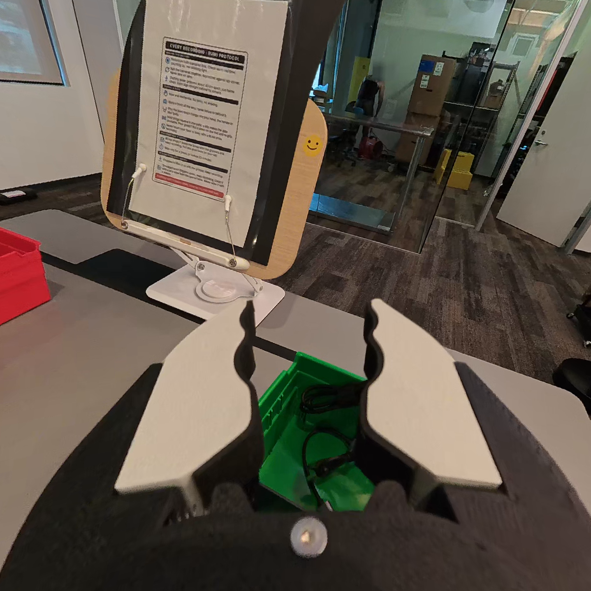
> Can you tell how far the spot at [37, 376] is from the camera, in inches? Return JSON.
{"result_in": 16.6}
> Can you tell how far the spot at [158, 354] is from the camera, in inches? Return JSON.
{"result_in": 18.8}
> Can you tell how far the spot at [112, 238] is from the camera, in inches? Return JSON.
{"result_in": 29.9}
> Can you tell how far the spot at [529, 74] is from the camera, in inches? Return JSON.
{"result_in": 160.1}
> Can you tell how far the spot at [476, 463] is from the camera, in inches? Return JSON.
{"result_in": 2.4}
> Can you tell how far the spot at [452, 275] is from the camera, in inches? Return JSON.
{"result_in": 97.9}
